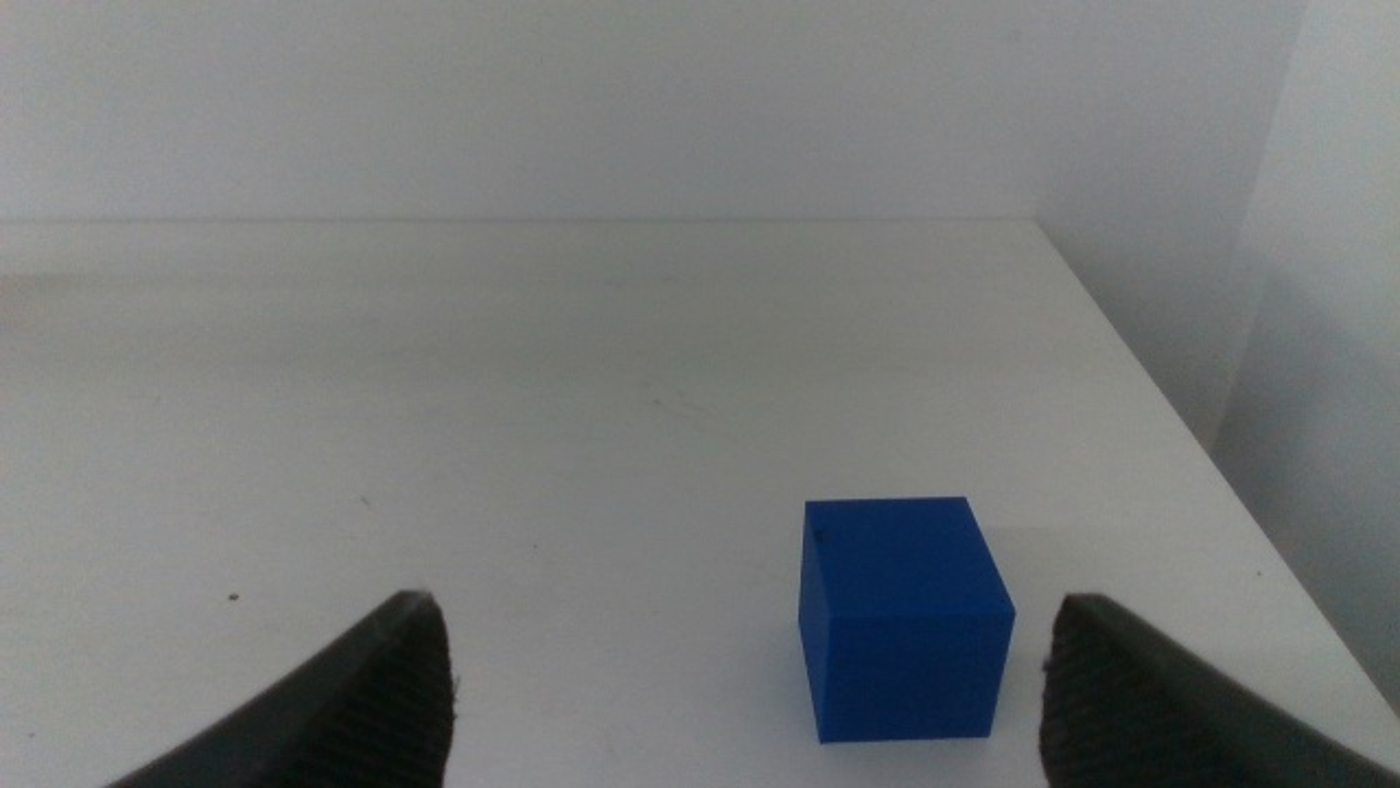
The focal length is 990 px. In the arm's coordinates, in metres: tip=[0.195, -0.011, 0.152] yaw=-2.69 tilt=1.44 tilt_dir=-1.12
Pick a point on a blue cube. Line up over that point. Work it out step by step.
Blue cube: at (902, 618)
Going straight down, the gripper lands: below the picture
Error right in the picture ≈ 0.046 m
Error up in the picture ≈ 0.111 m
Picture right, in the arm's axes = (cos(yaw), sin(yaw)) = (cos(-2.69), sin(-2.69)) = (-0.900, -0.436)
Picture up, in the arm's axes = (-sin(yaw), cos(yaw)) = (0.436, -0.900)
Move = error right × picture right + error up × picture up = 0.046 × (-0.900, -0.436) + 0.111 × (0.436, -0.900) = (0.007, -0.120) m
Target = tip + move = (0.195, -0.011) + (0.007, -0.120) = (0.202, -0.131) m
Distance to move = √(0.007² + (-0.120)²) = 0.120 m
Lined up before the move (within 0.02 m)? 0.120 ≥ 0.02, so no
